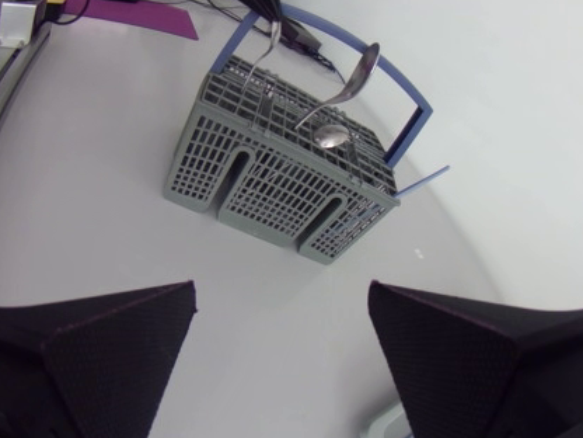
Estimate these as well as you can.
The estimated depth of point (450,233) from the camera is 67.7 cm.
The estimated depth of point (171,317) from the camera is 8.9 cm.
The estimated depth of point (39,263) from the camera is 19.4 cm.
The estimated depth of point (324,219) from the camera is 33.6 cm.
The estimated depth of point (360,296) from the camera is 37.5 cm.
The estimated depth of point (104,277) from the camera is 22.4 cm.
